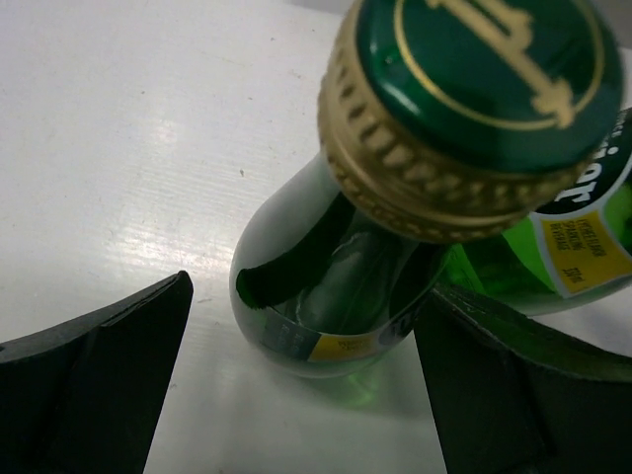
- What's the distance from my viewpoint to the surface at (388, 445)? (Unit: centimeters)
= 19.5
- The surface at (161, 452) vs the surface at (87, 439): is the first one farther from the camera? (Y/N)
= Y
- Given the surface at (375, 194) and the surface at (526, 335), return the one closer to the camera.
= surface at (375, 194)
